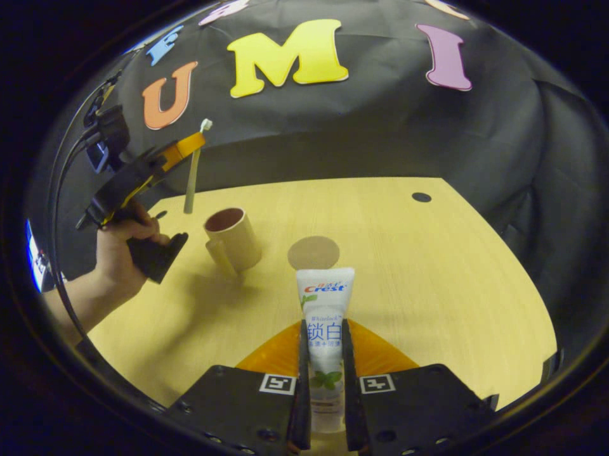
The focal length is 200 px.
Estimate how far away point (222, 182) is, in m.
0.599
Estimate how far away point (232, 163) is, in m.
0.553
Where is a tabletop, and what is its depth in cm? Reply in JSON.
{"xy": [429, 285], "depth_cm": 28.7}
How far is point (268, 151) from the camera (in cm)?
53.5
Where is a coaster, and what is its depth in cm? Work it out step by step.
Location: (313, 252)
Edge pixels: (287, 253), (339, 251)
Apparent size = sqrt((339 - 287)**2 + (253 - 251)**2) = 52 px
Actual size ~ 9.5 cm
Depth = focal length * actual size / apparent size = 200 * 9.5 / 52 = 36.5 cm
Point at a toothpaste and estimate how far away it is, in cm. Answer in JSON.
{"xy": [325, 316], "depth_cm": 13.6}
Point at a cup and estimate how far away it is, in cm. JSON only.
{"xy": [232, 239], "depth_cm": 29.2}
